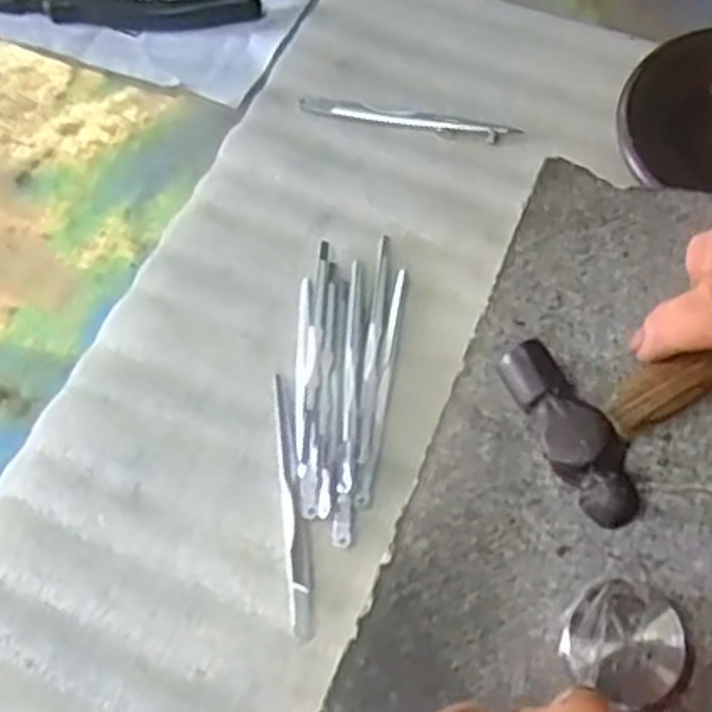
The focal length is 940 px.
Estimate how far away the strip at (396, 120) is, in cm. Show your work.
Endpoints: (298, 105), (517, 136)
True size ≈ 10.6 cm
Size in pixels = √((517 - 298)² + (136 - 105)²) = 221 px
Depth = focal length × true size / size in pixels = 940 × 10.6 / 221 = 45.1 cm
